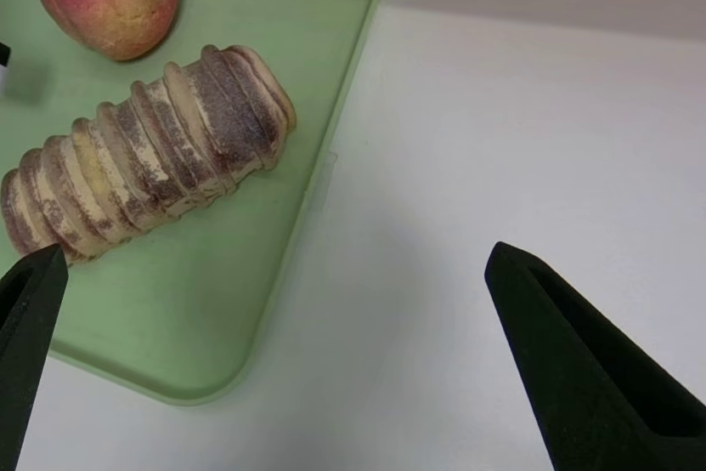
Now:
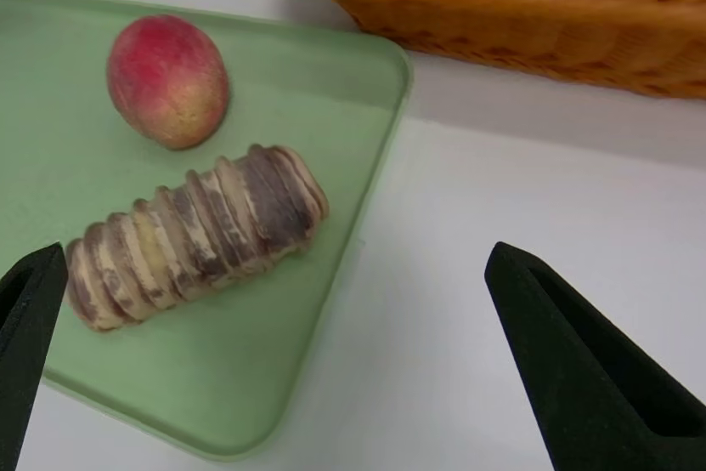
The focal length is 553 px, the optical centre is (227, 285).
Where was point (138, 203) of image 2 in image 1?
[78, 123]
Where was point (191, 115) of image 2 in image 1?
[134, 15]
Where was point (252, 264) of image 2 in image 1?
[211, 185]
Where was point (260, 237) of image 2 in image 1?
[217, 153]
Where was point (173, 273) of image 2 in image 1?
[121, 199]
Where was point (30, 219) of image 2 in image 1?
out of view
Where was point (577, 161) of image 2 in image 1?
[581, 44]
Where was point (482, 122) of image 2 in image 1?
[471, 5]
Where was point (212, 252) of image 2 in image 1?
[164, 173]
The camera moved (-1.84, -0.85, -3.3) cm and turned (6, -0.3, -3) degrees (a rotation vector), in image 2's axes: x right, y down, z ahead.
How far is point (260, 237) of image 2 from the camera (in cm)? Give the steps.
In image 1: (217, 153)
Lens distortion: small
Without the rotation = (217, 153) rotated by (-6, 0.3, 3) degrees = (225, 213)
Shift in x = 225 - 260 = -35 px
Pixels from centre = 225 - 227 = -2 px
Depth = (focal length × move right - pixels from centre × move ahead) / shift = (553 × (-1.84) - (-2) × (-3.3)) / (-35) = (-1017.52 - 6.6) / (-35) = -1024.12 / (-35) = 29.3 cm
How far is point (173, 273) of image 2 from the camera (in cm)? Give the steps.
In image 1: (121, 199)
Lens distortion: small
Without the rotation = (121, 199) rotated by (-6, 0.3, 3) degrees = (128, 252)
Shift in x = 128 - 173 = -45 px
Pixels from centre = 128 - 227 = -99 px
Depth = (focal length × move right - pixels from centre × move ahead) / shift = (553 × (-1.84) - (-99) × (-3.3)) / (-45) = (-1017.52 - 326.7) / (-45) = -1344.22 / (-45) = 29.9 cm
